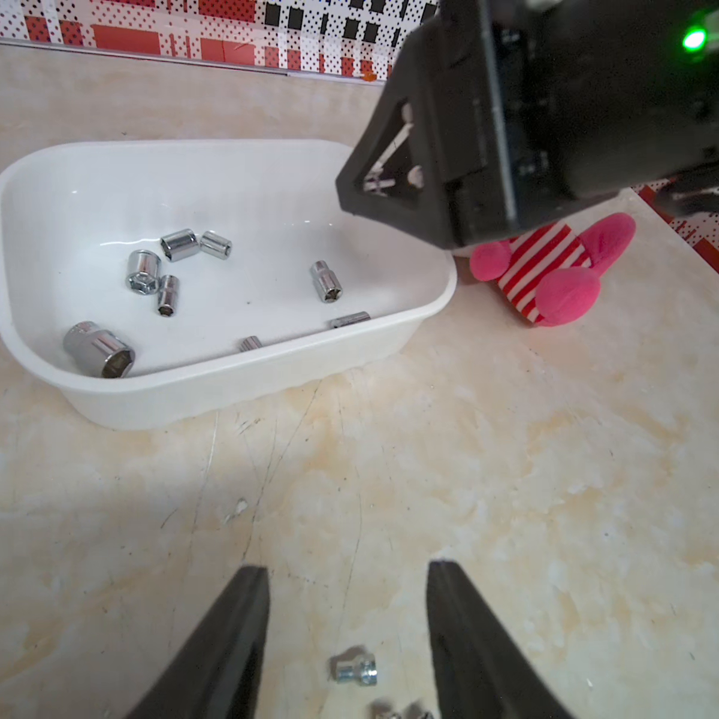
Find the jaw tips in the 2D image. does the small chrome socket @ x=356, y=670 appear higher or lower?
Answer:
The small chrome socket @ x=356, y=670 is lower in the 2D image.
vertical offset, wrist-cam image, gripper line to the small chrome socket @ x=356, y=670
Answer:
On the wrist cam picture, the small chrome socket @ x=356, y=670 is away from where the fingers aim, vertically, by 11.4 centimeters down.
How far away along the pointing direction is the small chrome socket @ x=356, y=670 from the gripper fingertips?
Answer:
In the gripper's forward direction, the gap from the tips to the small chrome socket @ x=356, y=670 measures 4.1 centimeters.
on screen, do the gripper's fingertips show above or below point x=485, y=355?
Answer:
In the 2D image, the gripper's fingertips are below point x=485, y=355.
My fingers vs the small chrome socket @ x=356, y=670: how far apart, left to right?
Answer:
Seen from the wrist camera, the small chrome socket @ x=356, y=670 is offset from the fingertips by 0.5 centimeters to the right.
